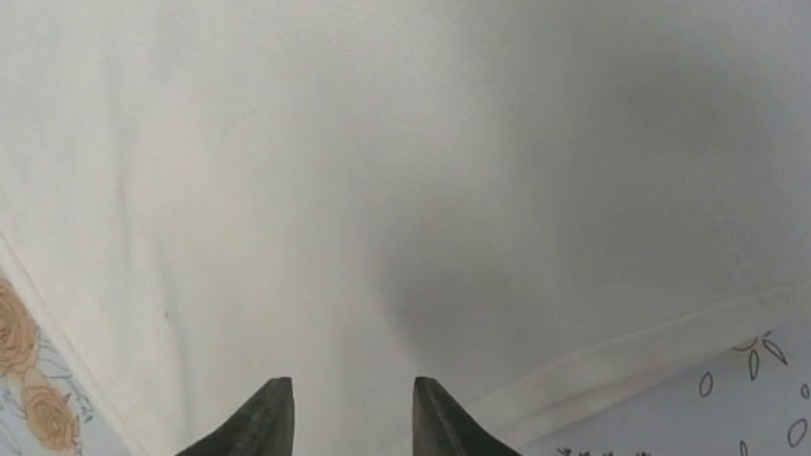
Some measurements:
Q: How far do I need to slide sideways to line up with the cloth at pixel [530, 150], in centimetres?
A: right by 4.3 cm
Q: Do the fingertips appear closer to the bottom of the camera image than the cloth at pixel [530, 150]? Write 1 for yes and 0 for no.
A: 1
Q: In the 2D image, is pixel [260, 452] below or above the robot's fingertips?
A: below
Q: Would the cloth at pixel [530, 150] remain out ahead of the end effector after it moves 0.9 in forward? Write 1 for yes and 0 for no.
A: 1
